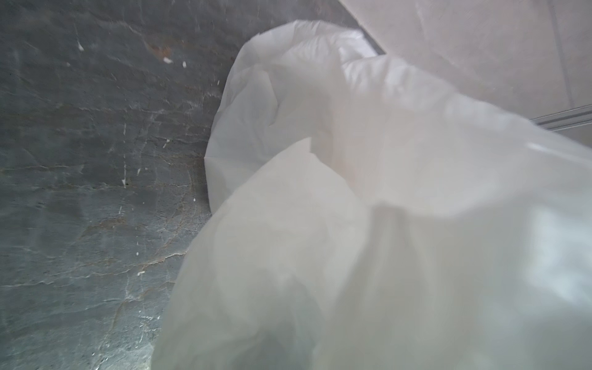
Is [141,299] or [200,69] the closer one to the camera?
[141,299]

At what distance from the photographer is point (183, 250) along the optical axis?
0.184m

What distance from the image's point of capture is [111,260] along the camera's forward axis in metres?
0.156

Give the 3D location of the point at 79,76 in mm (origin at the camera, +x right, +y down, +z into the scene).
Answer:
(-167, -72, 159)

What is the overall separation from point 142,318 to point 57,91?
17.2cm

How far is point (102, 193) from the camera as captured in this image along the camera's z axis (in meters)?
0.158

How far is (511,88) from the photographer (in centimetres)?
52.1

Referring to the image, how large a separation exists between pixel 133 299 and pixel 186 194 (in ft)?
0.274

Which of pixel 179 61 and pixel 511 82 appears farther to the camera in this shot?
pixel 511 82

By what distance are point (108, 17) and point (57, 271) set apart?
0.621 feet

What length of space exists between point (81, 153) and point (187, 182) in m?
0.074

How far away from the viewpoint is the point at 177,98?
7.76 inches

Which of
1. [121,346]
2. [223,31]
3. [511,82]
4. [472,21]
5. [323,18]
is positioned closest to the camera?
[121,346]

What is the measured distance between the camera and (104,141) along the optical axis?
16.3 centimetres

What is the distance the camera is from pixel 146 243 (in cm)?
17.0

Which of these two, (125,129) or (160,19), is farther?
(160,19)

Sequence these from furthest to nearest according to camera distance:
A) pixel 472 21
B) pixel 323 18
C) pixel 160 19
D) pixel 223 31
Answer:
pixel 472 21 → pixel 323 18 → pixel 223 31 → pixel 160 19

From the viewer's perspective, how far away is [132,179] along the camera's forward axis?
0.170 m

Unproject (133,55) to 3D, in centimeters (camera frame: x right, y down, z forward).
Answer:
(-14.2, -9.9, 18.1)

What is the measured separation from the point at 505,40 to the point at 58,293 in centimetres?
72.9

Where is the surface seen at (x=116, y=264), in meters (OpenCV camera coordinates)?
(-0.137, 0.062, 0.157)

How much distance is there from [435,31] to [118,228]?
0.589 m

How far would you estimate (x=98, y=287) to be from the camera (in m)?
0.150
